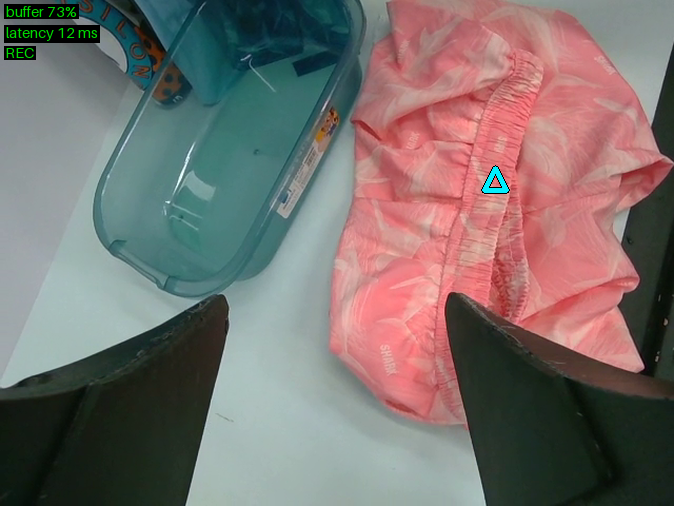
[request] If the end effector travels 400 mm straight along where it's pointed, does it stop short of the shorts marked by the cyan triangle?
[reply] No.
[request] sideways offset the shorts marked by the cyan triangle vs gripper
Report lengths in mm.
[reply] Right by 139 mm.
